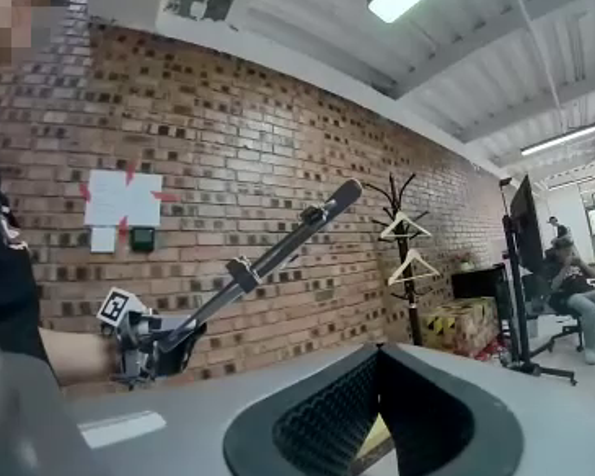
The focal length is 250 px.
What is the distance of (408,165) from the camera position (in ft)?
6.279

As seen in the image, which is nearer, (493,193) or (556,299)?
(556,299)

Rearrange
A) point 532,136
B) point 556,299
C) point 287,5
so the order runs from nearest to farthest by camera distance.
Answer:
point 287,5
point 556,299
point 532,136

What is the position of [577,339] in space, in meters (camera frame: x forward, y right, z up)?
(1.410, 2.820, -1.205)

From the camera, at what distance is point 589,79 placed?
1.142 m

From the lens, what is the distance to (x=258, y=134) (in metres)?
1.295

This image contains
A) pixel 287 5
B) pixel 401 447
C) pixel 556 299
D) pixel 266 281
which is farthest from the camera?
pixel 556 299

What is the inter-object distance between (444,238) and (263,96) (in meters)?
1.852

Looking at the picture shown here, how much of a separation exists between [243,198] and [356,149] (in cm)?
88.5

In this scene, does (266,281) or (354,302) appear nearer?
(266,281)

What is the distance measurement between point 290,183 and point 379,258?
28.70 inches

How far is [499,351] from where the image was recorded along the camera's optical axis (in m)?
1.284

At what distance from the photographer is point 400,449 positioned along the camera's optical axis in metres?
0.083

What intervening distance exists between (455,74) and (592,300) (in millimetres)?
2620

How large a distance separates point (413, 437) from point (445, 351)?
5.526 ft

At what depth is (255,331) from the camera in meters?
1.106

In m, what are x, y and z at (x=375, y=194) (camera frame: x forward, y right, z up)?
(1.638, 0.529, 0.302)

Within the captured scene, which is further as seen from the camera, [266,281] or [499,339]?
[499,339]

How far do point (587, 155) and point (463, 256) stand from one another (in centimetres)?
420.7

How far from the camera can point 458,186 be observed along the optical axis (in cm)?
234.1

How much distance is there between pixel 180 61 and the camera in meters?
1.138

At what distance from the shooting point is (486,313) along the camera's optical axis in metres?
1.386

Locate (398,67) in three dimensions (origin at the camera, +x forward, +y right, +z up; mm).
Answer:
(1820, 809, 1560)
